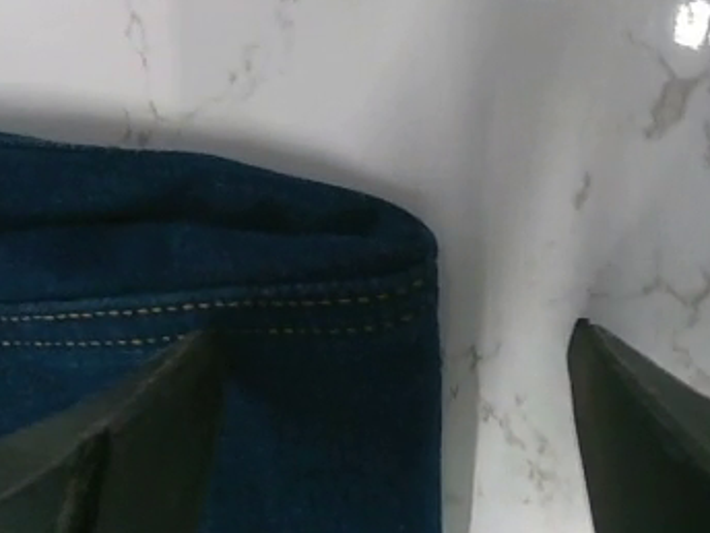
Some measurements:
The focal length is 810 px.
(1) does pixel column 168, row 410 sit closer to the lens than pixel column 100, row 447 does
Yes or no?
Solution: no
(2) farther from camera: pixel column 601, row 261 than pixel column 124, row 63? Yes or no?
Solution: no
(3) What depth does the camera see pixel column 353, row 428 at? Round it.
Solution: ~15 cm
